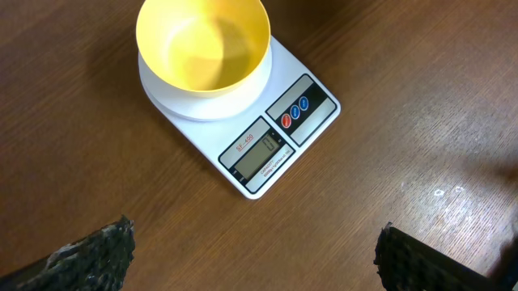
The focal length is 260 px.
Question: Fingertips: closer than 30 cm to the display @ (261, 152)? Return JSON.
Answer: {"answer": true}

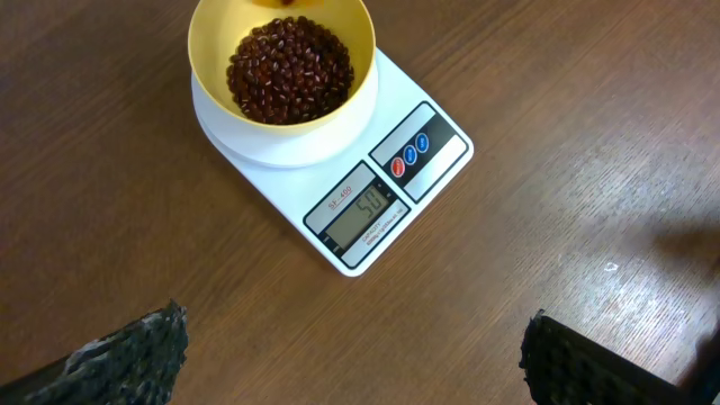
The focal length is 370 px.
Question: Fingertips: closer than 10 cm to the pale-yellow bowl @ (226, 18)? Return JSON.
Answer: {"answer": false}

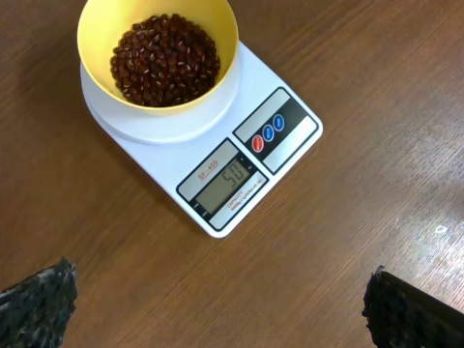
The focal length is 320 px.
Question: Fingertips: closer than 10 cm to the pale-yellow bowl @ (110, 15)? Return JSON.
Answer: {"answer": false}

